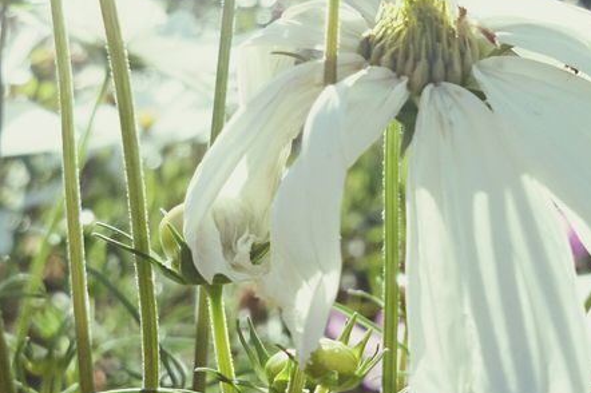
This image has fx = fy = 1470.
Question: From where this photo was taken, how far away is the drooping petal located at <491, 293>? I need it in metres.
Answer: 0.137m.

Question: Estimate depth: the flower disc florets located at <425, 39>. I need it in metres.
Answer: 0.157m.

